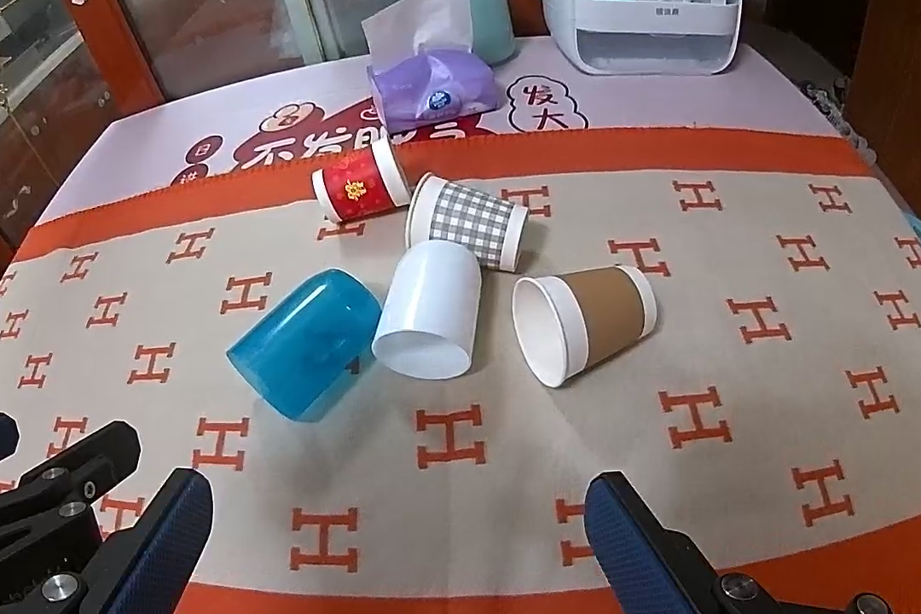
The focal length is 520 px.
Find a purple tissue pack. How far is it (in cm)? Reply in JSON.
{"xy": [434, 85], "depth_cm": 54.6}
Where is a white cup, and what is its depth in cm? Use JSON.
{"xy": [425, 336], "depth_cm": 34.3}
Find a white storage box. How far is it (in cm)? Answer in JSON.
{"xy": [662, 43], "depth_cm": 55.0}
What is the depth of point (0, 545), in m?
0.09
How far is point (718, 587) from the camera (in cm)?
7.2
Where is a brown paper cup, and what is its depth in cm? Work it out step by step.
Pixel: (571, 321)
Edge pixels: (580, 272), (592, 366)
Size in pixels = √((592 − 580)² + (366 − 272)²) = 95 px
Physical size ≈ 6.2 cm
Distance from the camera = focal length × physical size ÷ size in pixels = 520 × 6.2 ÷ 95 = 33.9 cm
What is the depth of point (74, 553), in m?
0.10
